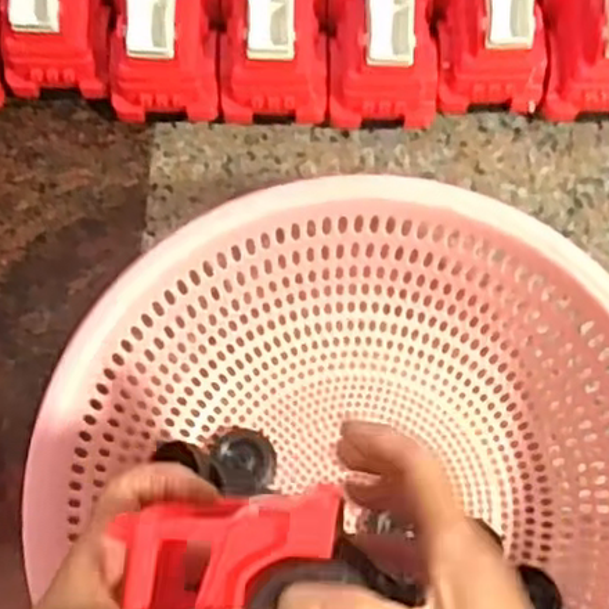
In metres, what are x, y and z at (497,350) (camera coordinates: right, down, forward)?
(0.141, 0.034, 0.669)

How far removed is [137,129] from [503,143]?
292 mm

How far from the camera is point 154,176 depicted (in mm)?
733

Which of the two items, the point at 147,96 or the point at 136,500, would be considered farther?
the point at 147,96

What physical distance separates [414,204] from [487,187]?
165 millimetres

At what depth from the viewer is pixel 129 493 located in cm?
39.0

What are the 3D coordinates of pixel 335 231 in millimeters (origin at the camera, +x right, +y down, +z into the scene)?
(21, -48, 618)

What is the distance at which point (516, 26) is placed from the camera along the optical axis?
65.5 centimetres

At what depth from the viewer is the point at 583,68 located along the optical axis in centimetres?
67.8

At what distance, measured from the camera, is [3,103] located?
74.2 cm

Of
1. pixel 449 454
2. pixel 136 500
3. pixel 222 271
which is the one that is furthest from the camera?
pixel 449 454

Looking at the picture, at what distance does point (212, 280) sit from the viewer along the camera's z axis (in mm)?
614

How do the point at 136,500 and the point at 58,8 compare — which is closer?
the point at 136,500

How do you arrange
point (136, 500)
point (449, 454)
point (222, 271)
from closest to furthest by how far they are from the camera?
point (136, 500) → point (222, 271) → point (449, 454)

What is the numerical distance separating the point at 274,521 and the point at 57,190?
0.47 m

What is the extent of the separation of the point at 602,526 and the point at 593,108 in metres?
0.31

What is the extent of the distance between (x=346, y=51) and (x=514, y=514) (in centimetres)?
35.9

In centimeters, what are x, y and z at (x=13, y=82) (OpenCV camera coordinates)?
(-22.6, -17.2, 71.9)

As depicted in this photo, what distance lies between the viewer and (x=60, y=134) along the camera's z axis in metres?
0.75

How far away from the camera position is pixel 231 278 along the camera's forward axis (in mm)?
630

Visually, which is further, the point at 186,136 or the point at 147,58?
the point at 186,136

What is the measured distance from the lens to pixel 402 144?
2.432ft

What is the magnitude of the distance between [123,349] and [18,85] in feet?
0.86
